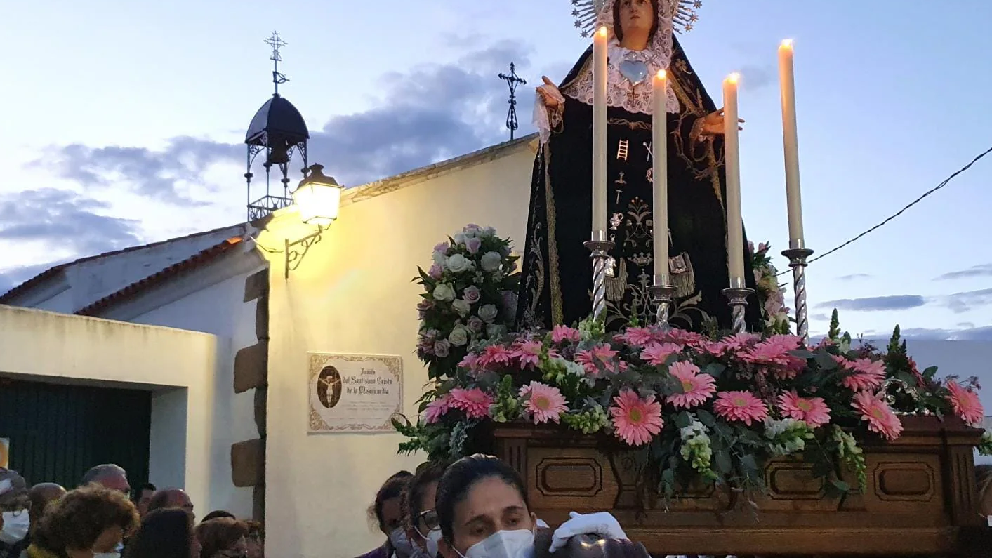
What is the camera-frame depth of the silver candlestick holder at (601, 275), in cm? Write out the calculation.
Opposite edges: (592, 238), (600, 317)
Real span across the line of sight ≈ 23.9 cm
Span in the image = √((600 - 592)² + (317 - 238)²) = 79 px
Focal length ≈ 1030 px
Distance = focal length × real span / span in the image = 1030 × 23.9 / 79 = 311.6 cm
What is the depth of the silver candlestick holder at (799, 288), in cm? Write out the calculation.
Opposite edges: (807, 248), (802, 340)
Real span across the line of sight ≈ 26.6 cm
Span in the image = √((807 - 802)² + (340 - 248)²) = 92 px
Distance = focal length × real span / span in the image = 1030 × 26.6 / 92 = 297.8 cm
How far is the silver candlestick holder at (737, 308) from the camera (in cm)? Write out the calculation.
Opposite edges: (733, 278), (746, 331)
Real span across the line of sight ≈ 16.3 cm
Span in the image = √((746 - 733)² + (331 - 278)²) = 55 px
Distance = focal length × real span / span in the image = 1030 × 16.3 / 55 = 305.3 cm
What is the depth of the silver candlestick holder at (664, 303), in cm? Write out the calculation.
Opposite edges: (666, 282), (657, 326)
Real span across the line of sight ≈ 13.3 cm
Span in the image = √((666 - 657)² + (326 - 282)²) = 45 px
Distance = focal length × real span / span in the image = 1030 × 13.3 / 45 = 304.4 cm
